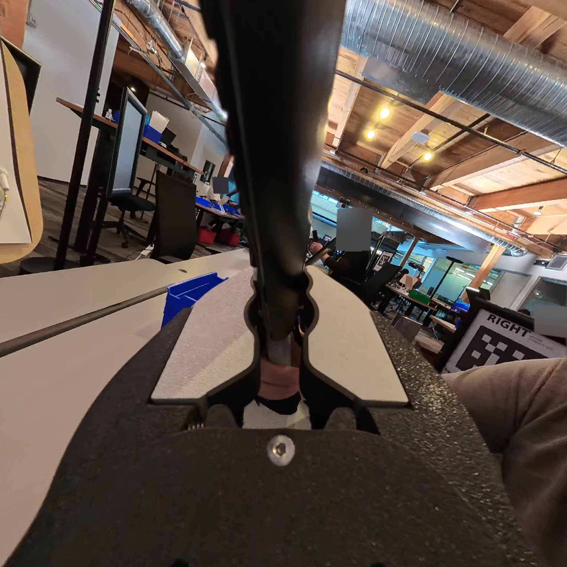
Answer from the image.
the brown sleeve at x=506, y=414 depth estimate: 1.1 feet
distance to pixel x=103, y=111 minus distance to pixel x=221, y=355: 15.1 feet
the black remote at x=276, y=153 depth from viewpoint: 0.2 feet
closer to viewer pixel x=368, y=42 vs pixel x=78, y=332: pixel x=78, y=332
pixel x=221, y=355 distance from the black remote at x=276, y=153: 0.2 feet
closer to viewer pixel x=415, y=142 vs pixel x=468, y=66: pixel x=468, y=66
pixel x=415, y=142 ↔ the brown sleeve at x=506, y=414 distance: 15.7 feet
